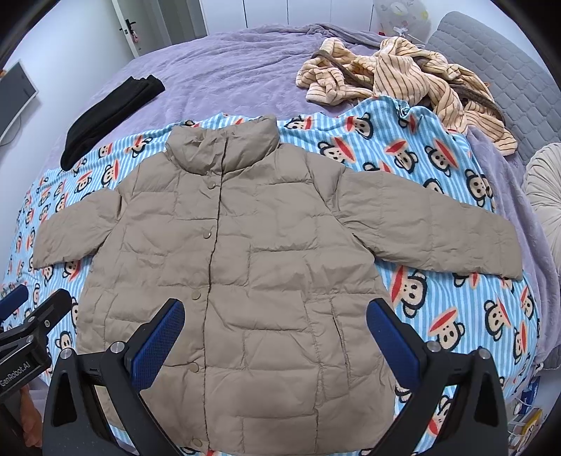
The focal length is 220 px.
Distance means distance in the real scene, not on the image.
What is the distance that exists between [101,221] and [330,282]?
1.518ft

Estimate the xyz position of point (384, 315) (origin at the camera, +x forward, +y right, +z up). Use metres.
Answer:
(0.088, 0.052, -0.036)

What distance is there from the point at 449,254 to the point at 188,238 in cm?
45.1

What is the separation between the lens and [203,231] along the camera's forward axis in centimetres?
34.7

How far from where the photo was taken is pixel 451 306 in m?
0.274

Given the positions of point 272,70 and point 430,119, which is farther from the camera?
point 272,70

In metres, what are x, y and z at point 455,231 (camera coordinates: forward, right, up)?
(0.295, 0.337, 0.015)

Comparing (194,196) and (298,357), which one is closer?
(298,357)

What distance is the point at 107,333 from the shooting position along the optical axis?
0.834 ft

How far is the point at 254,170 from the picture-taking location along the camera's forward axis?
38.8cm

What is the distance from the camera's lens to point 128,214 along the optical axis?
35.7cm

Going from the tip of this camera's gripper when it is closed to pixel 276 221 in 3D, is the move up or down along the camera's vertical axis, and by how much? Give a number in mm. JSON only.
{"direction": "up", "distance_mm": 65}

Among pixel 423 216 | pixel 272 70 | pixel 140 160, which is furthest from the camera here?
pixel 272 70

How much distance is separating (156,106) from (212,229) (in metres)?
0.563

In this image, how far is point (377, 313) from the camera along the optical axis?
9.5 cm

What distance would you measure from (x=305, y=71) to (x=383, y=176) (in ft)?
1.418

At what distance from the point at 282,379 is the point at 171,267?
0.234 metres

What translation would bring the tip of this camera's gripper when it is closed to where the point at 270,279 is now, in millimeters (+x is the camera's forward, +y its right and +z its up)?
(172, -6, -20)

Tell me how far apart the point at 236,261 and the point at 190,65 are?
905mm

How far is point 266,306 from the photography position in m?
0.280

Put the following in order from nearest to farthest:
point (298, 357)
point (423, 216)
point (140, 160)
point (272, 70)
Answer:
1. point (298, 357)
2. point (423, 216)
3. point (140, 160)
4. point (272, 70)

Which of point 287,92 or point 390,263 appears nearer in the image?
point 390,263

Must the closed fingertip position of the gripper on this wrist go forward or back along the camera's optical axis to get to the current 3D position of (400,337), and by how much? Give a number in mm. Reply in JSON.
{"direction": "back", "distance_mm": 59}

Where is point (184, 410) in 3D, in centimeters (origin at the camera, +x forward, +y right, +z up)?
(20.6, -12.4, -23.5)

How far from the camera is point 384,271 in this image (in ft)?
1.050

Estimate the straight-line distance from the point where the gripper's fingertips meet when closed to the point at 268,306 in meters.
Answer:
0.161

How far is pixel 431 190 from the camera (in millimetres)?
334
